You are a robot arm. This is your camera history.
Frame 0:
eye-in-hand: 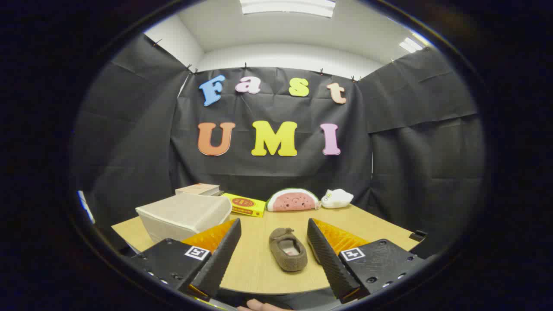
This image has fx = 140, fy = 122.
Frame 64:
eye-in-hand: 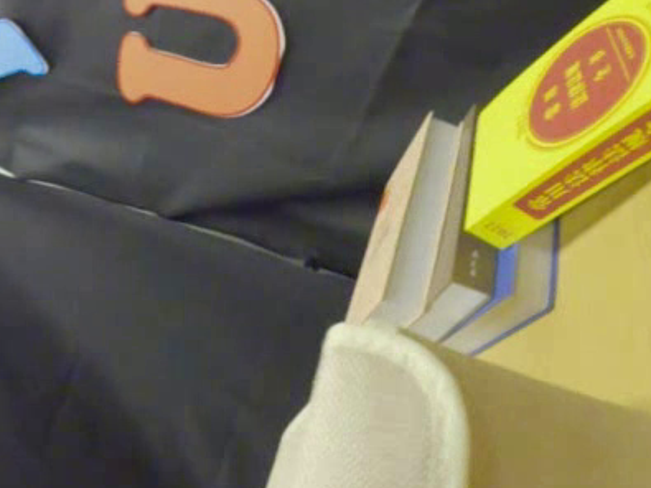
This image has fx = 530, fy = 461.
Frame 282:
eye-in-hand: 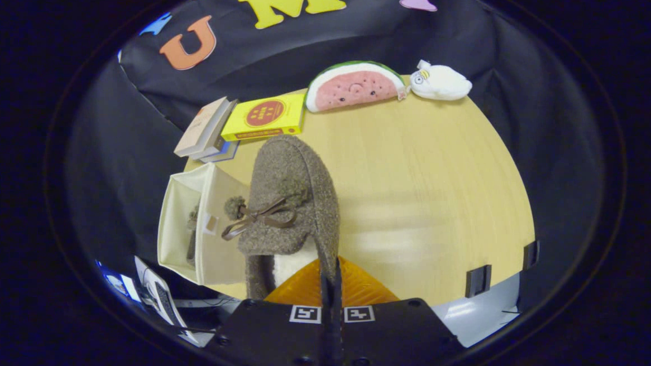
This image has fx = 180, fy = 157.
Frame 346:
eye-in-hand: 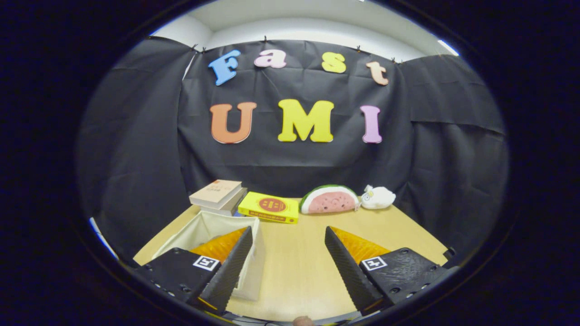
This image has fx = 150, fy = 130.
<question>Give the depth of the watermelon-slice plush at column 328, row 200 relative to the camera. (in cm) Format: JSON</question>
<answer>{"estimate_cm": 65.5}</answer>
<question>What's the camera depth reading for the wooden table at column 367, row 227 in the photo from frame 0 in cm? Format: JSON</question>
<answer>{"estimate_cm": 44.9}</answer>
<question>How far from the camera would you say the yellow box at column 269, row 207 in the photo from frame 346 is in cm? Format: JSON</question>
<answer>{"estimate_cm": 62.8}</answer>
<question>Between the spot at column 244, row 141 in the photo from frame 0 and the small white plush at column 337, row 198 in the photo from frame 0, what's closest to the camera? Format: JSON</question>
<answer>{"estimate": "small white plush at column 337, row 198 in the photo from frame 0"}</answer>
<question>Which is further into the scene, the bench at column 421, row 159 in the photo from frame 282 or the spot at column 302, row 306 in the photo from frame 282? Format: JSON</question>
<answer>{"estimate": "bench at column 421, row 159 in the photo from frame 282"}</answer>
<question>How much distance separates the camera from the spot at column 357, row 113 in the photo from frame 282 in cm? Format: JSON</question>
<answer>{"estimate_cm": 49.7}</answer>
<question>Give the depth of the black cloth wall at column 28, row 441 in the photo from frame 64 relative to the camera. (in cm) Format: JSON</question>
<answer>{"estimate_cm": 88.1}</answer>
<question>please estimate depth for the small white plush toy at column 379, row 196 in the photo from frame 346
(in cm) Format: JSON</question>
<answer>{"estimate_cm": 65.6}</answer>
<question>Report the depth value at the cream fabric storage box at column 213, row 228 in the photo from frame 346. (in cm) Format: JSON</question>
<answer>{"estimate_cm": 36.0}</answer>
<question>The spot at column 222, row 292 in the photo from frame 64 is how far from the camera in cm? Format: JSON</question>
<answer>{"estimate_cm": 106.5}</answer>
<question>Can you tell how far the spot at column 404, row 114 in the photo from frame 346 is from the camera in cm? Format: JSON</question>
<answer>{"estimate_cm": 83.4}</answer>
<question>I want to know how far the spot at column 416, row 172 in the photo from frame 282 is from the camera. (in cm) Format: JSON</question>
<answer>{"estimate_cm": 36.0}</answer>
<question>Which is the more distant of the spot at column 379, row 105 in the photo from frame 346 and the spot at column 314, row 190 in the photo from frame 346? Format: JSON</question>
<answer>{"estimate": "spot at column 379, row 105 in the photo from frame 346"}</answer>
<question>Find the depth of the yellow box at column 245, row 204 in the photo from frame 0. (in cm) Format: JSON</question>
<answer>{"estimate_cm": 68.9}</answer>
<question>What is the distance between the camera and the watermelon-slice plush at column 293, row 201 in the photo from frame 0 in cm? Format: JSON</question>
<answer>{"estimate_cm": 73.3}</answer>
